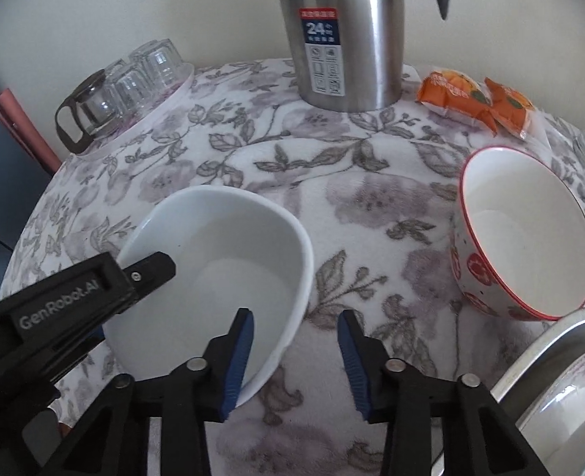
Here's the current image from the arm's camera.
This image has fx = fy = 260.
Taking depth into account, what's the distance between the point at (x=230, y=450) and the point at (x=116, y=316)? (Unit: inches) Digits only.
4.2
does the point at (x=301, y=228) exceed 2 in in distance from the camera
yes
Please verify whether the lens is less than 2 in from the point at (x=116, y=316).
no
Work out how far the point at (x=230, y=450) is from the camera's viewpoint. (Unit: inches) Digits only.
4.7
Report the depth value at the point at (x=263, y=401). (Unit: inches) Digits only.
5.3
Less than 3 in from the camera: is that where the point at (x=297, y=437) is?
no
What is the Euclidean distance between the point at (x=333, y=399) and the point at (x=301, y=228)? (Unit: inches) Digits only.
4.0
